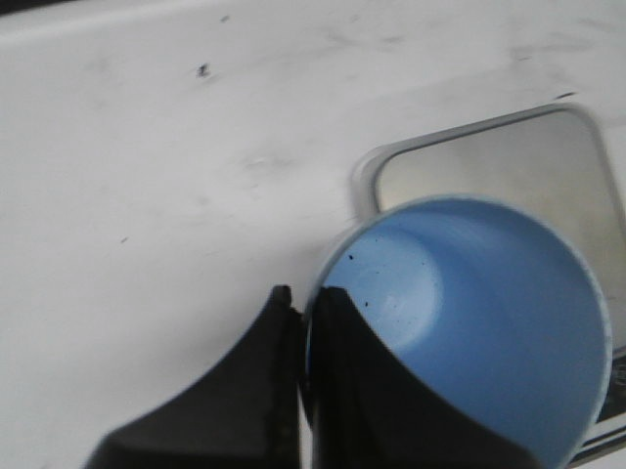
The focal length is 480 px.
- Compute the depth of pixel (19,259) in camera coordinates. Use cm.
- About 27.0 cm from the camera.
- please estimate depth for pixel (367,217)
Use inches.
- Close to 10.5 in.
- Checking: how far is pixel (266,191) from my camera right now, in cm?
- Somewhere near 29.2 cm.
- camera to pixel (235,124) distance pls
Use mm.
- It's about 296 mm away.
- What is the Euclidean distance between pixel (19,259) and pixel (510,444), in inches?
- It comes to 11.1 in.
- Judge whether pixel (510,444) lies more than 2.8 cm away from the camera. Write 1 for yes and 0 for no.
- 1
